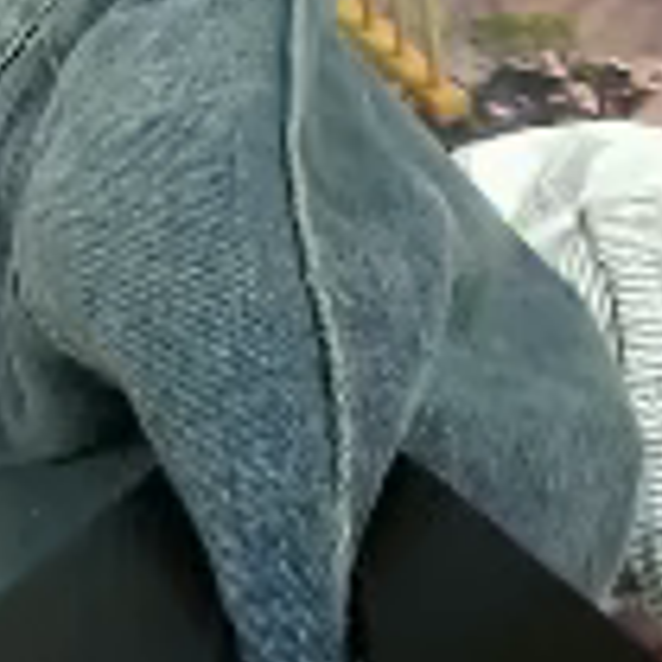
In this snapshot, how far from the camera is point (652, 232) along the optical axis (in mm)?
705

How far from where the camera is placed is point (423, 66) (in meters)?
0.859

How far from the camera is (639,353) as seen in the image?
0.658m

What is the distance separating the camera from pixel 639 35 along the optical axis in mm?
853

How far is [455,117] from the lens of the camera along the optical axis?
0.824 m

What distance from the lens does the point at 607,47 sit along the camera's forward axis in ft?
2.780

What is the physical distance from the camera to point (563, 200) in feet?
2.525

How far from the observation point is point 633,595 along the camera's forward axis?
605mm
